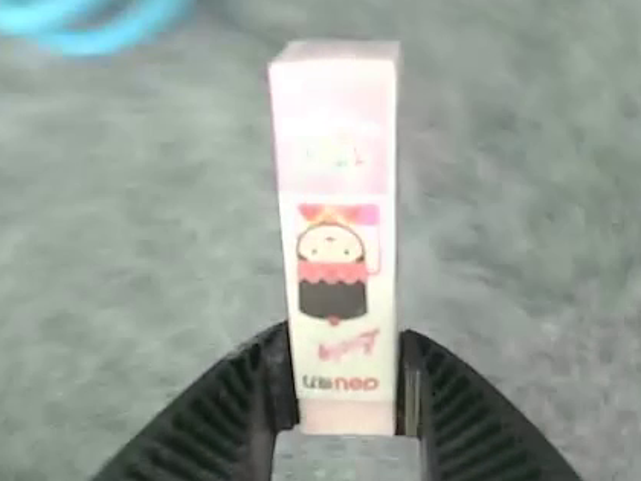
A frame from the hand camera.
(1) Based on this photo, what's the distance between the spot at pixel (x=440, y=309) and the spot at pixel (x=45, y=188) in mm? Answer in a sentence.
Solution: distance from the spot at pixel (x=440, y=309) to the spot at pixel (x=45, y=188) is roughly 115mm
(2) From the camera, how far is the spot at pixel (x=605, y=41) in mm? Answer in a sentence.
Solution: The z-distance from the camera to the spot at pixel (x=605, y=41) is 170mm.
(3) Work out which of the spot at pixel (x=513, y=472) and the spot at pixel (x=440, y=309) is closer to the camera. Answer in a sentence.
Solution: Comparing the spot at pixel (x=513, y=472) with the spot at pixel (x=440, y=309), the nearer to the camera is the spot at pixel (x=513, y=472).
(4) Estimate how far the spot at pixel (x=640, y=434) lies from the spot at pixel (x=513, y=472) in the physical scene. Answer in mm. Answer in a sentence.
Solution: The spot at pixel (x=513, y=472) and the spot at pixel (x=640, y=434) are 141mm apart.
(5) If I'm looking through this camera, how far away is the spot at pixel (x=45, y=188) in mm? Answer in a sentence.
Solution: The estimated depth of the spot at pixel (x=45, y=188) from the camera is 197mm.
